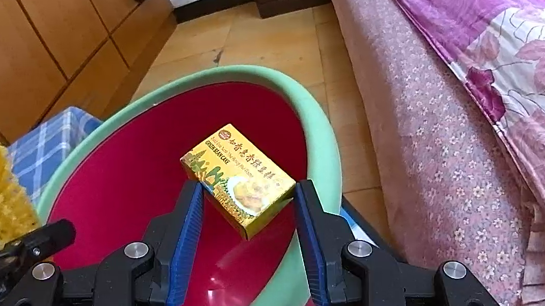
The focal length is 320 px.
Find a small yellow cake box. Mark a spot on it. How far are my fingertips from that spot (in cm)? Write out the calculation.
Where the fingertips would meet: pixel (253, 195), depth ~ 12.9 cm
Small yellow cake box: pixel (238, 172), depth ~ 12.0 cm
Forward = object depth - fingertip depth = 12.0 - 12.9 = -0.9 cm
Right of the fingertips ~ -0.6 cm
Down from the fingertips ~ -1.2 cm
Total distance = sqrt(forward**2 + right**2 + down**2) = sqrt((-0.9)**2 + (-0.6)**2 + (-1.2)**2) = 1.6 cm
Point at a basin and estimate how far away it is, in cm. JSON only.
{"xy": [207, 77], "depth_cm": 27.4}
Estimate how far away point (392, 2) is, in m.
0.554
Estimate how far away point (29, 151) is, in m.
0.372
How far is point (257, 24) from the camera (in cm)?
179.5
